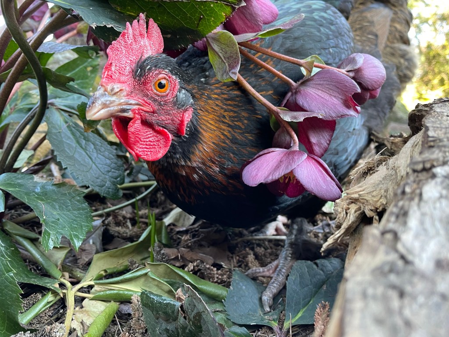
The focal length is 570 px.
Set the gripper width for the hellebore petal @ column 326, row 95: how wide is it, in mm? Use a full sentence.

The span of the hellebore petal @ column 326, row 95 from edge to edge is 30 mm.

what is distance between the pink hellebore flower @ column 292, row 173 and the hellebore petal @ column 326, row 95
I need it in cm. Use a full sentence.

The pink hellebore flower @ column 292, row 173 and the hellebore petal @ column 326, row 95 sit about 5.2 cm from each other.

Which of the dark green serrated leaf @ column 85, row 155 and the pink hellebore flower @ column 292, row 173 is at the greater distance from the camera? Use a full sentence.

Comparing the dark green serrated leaf @ column 85, row 155 with the pink hellebore flower @ column 292, row 173, the object at greater depth is the dark green serrated leaf.

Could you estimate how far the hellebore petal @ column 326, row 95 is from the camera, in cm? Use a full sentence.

In this image, the depth of the hellebore petal @ column 326, row 95 is roughly 34.7 cm.

